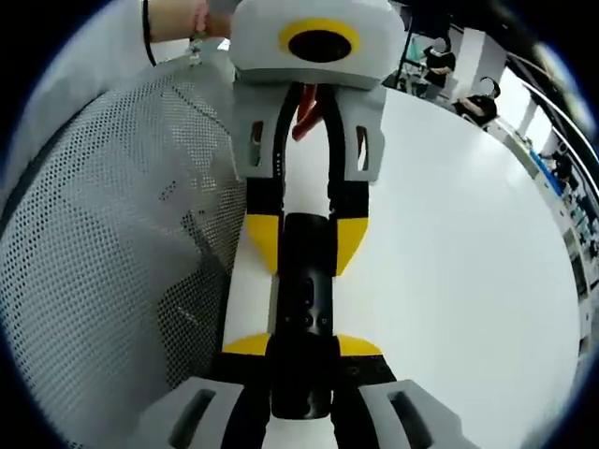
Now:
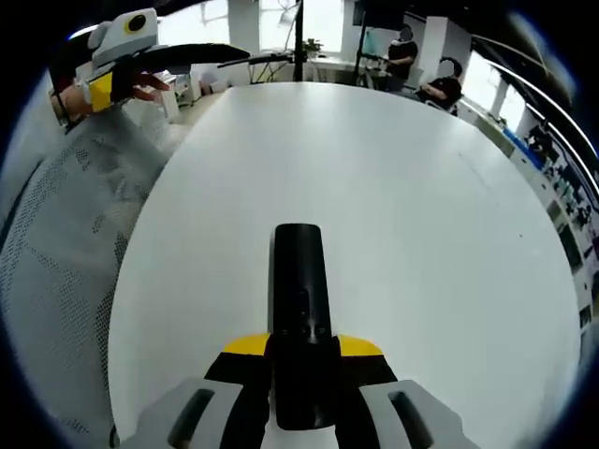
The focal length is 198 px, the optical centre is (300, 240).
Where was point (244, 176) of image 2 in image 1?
hidden
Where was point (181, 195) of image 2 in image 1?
[308, 178]
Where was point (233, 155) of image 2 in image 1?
hidden
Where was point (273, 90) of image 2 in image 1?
hidden
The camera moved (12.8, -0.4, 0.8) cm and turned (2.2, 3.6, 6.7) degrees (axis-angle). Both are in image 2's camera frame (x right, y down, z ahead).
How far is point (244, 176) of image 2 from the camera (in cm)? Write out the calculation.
Match in image 1: hidden, so can't triangulate
Estimated depth ≈ 21.2 cm
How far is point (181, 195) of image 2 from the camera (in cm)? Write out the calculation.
Match in image 1: (308, 178)
Lens distortion: too large to triangulate
Estimated depth ≈ 19.6 cm
